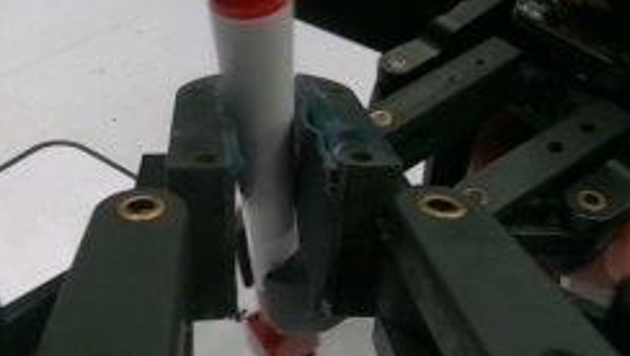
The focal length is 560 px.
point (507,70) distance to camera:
17.0 cm
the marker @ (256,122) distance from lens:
9.8 cm
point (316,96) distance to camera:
10.5 cm
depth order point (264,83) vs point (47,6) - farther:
point (47,6)
